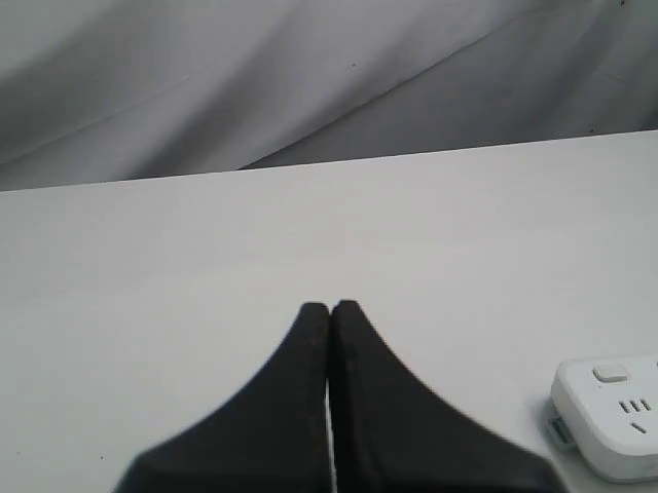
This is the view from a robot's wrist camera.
- What is the distance between the camera and pixel (507, 365), in cm? Round it. Number only.
= 36
- From this vantage point, how far off is pixel (30, 130), in cm? Round it. Number only.
= 87
- Guess how far pixel (488, 291) is from the lens. Answer in cm. Round it. Number only.
= 43
- I'm wondering how far pixel (30, 130) is from pixel (297, 303). Answer in cm. Round it. Number only.
= 69
- Nearer to camera: pixel (621, 336), or pixel (202, 58)?
= pixel (621, 336)
